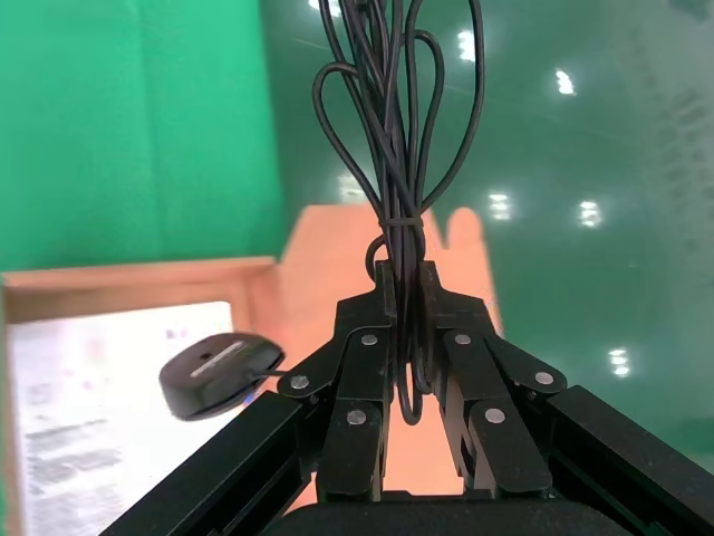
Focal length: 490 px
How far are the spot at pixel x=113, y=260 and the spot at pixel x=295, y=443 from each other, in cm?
33.8 centimeters
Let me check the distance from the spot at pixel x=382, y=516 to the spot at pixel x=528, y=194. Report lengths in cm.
66.7 centimeters
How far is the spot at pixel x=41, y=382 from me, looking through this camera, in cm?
33.6 centimeters
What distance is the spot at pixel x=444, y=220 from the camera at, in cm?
57.3 centimeters
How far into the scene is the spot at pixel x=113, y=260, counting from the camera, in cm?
38.0 centimeters
